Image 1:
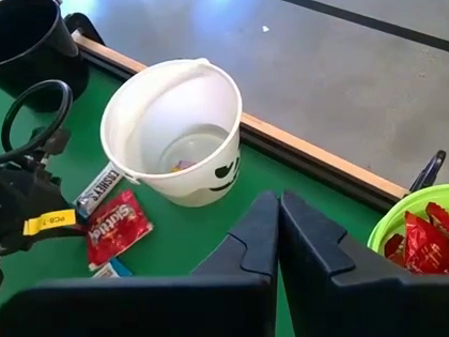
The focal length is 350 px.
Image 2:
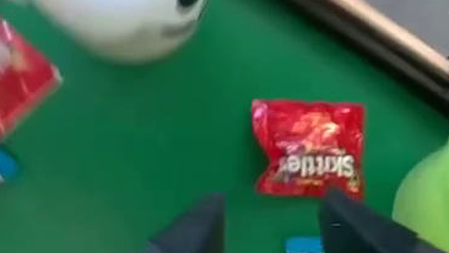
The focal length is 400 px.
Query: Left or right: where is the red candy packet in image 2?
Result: right
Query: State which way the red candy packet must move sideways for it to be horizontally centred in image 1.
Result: right
